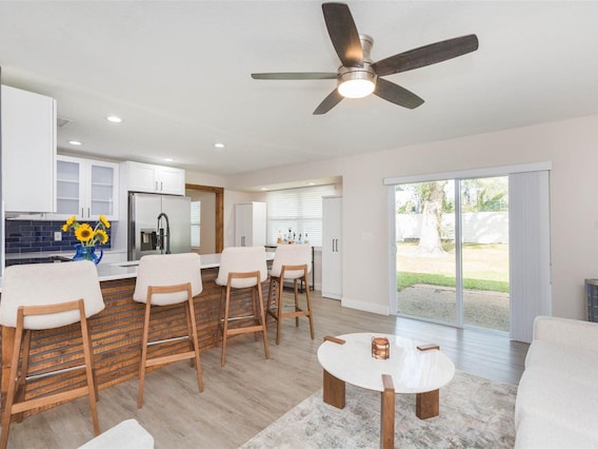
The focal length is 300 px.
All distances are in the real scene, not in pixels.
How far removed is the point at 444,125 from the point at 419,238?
1.63m

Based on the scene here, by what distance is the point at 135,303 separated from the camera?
2608 millimetres

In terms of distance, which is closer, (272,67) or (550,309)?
(272,67)

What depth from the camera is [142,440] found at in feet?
3.16

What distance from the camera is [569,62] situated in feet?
7.06

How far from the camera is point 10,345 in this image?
1977 mm

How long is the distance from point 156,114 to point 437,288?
4.20m

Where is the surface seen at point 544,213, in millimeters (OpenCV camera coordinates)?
(2777, -124, 3433)

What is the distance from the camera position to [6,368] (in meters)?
1.97

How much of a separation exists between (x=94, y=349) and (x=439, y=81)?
3.49m

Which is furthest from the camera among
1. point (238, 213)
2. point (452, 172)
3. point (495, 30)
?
point (238, 213)

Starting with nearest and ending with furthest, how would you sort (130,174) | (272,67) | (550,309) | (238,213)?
(272,67) < (550,309) < (130,174) < (238,213)

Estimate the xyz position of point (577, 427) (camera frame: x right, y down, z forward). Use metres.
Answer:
(1.20, 0.87, 1.31)

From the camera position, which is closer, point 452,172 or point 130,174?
point 452,172

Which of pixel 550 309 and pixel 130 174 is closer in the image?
pixel 550 309

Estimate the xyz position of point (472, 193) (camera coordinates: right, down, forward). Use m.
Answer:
(2.29, -0.41, 4.00)

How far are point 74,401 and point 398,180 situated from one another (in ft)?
14.1

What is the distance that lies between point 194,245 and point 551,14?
742 centimetres

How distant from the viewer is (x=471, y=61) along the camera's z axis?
2142mm

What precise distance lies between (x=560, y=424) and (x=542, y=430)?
0.13 metres

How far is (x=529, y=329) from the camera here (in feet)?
11.5

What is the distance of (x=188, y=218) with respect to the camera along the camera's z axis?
5.51m

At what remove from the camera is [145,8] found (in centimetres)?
161
